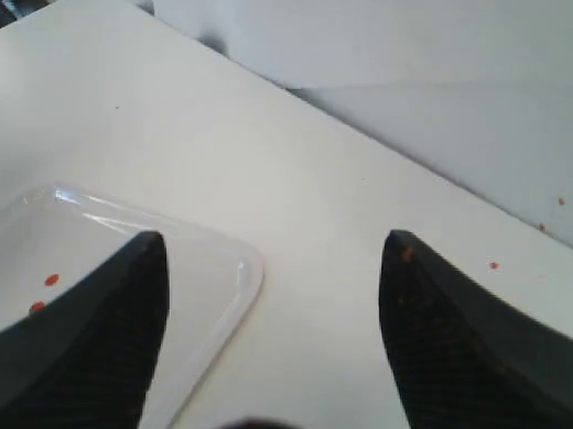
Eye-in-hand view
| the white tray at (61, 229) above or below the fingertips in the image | above |
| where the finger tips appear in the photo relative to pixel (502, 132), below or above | below |
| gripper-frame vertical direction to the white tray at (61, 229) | down |
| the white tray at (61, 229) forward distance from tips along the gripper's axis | 11 in |
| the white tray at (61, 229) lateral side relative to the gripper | left |
